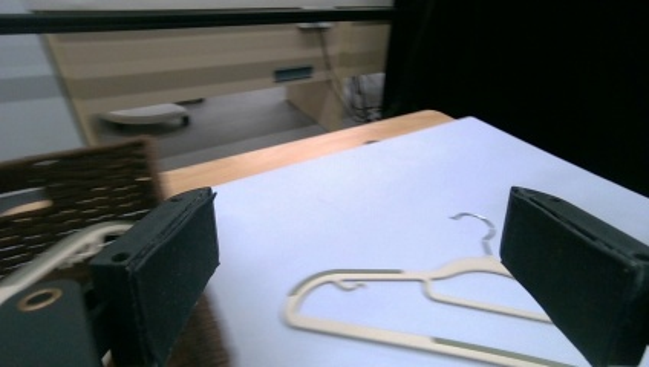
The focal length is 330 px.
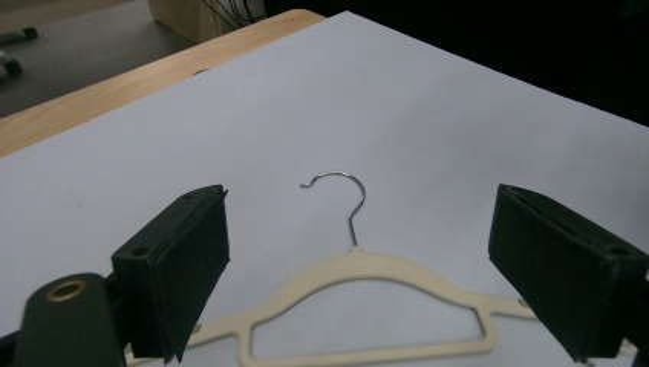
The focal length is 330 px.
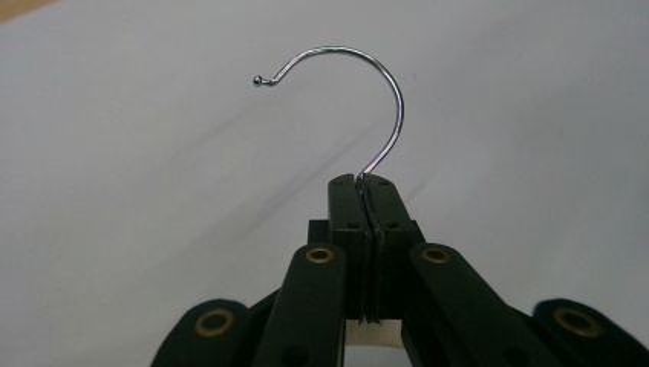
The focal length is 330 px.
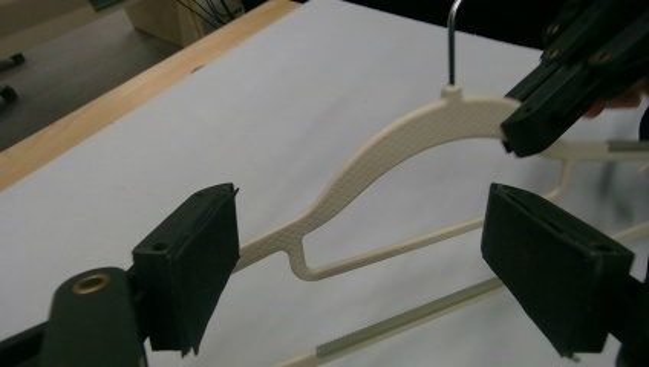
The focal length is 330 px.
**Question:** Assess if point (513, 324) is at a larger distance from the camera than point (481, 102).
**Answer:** yes

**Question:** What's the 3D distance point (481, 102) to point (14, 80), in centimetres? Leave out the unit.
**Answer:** 213.3

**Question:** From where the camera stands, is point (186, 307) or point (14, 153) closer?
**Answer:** point (186, 307)

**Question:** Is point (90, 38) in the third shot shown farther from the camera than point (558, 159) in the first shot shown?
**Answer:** no

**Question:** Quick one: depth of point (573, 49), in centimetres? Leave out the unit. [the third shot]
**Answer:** 22.6

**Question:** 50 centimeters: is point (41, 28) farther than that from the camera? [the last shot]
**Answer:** yes

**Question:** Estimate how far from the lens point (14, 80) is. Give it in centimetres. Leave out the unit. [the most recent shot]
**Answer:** 155.6

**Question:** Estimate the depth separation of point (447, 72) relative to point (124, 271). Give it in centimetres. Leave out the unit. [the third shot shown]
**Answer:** 6.7

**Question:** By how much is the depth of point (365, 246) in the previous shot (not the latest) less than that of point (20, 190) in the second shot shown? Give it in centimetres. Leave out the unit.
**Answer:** 18.3

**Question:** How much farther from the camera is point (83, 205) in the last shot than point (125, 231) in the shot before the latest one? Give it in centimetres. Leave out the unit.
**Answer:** 14.5

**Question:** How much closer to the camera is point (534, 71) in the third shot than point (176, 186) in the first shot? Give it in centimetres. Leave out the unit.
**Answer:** 25.6

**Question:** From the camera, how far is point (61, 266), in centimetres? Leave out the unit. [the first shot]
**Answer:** 27.9

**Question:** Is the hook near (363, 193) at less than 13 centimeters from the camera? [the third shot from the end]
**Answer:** no

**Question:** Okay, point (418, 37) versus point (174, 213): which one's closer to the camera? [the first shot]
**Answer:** point (174, 213)

